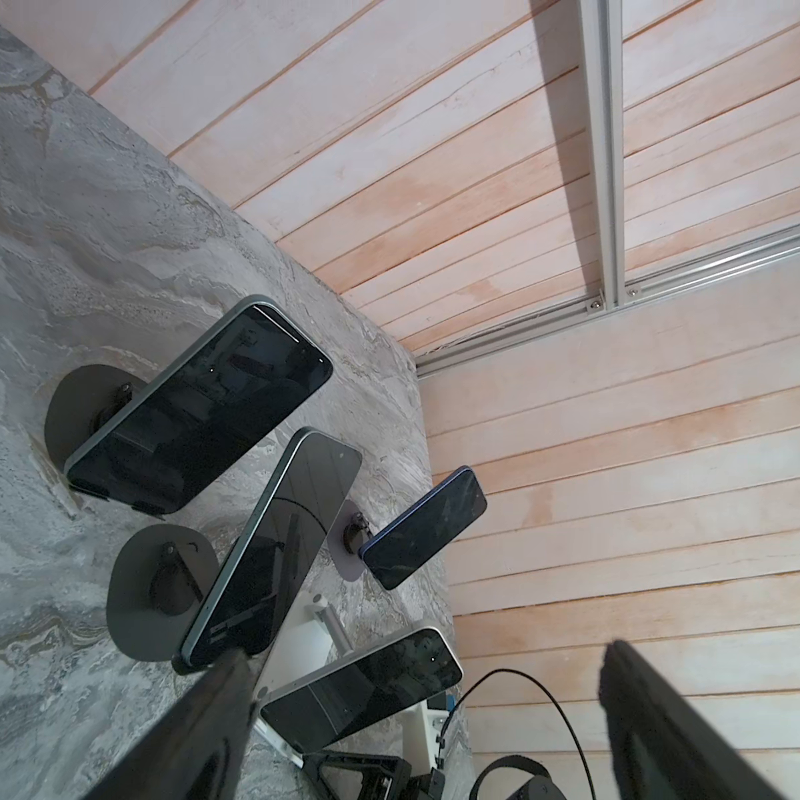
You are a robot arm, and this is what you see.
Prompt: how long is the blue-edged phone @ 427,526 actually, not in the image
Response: It's 14.5 cm long.

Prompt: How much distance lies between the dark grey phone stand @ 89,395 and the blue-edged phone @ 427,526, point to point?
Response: About 32.1 cm, straight-line.

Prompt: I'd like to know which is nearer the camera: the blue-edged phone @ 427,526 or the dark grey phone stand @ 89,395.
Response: The dark grey phone stand is nearer the lens.

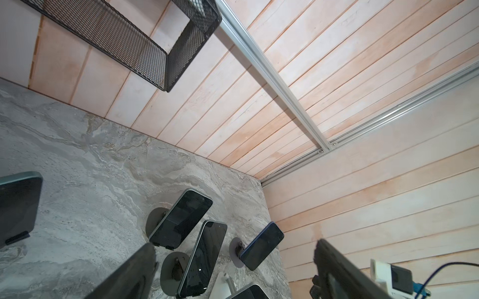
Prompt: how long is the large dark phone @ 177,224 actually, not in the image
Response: It's 14.5 cm long.

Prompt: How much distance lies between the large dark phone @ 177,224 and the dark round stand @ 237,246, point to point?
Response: About 29.4 cm, straight-line.

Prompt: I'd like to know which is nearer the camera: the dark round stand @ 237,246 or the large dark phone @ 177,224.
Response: The large dark phone is nearer the lens.

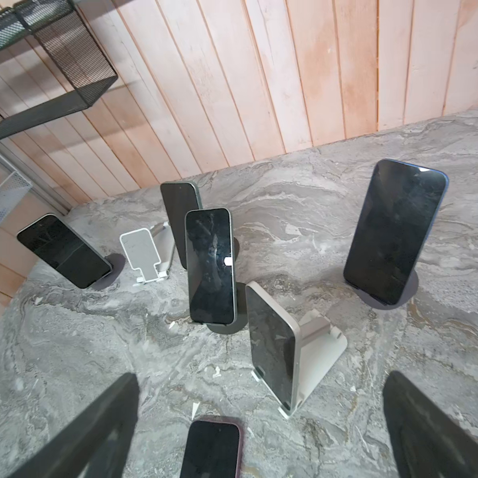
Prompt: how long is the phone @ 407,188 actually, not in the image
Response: It's 14.5 cm long.

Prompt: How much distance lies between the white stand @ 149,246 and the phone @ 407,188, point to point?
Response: About 42.2 cm, straight-line.

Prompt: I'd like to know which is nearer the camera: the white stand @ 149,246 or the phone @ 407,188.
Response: The phone is nearer the lens.

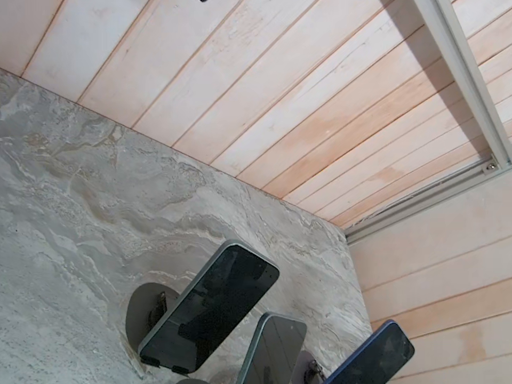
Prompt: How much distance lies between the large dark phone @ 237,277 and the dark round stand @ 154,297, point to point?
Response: About 13.3 cm, straight-line.

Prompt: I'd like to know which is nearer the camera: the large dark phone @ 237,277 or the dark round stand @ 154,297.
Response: The large dark phone is nearer the lens.

